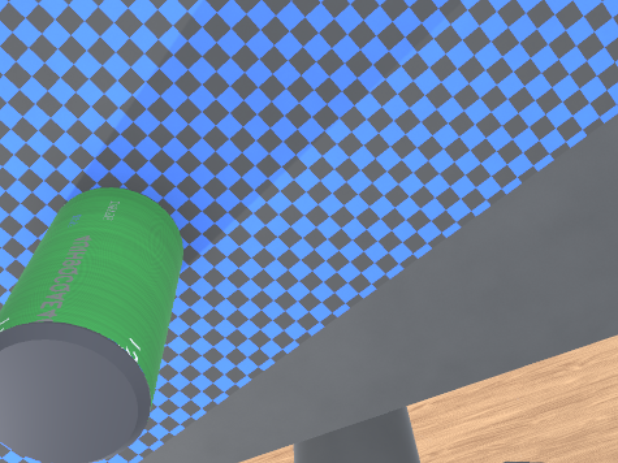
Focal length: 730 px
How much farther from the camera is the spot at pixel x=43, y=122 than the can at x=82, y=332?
~0.088 meters

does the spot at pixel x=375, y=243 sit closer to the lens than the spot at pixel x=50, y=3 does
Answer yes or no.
no

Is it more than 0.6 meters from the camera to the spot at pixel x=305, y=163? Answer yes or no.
no

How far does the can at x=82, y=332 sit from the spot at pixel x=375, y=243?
~0.169 meters

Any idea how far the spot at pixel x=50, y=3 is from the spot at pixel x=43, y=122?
~0.054 meters

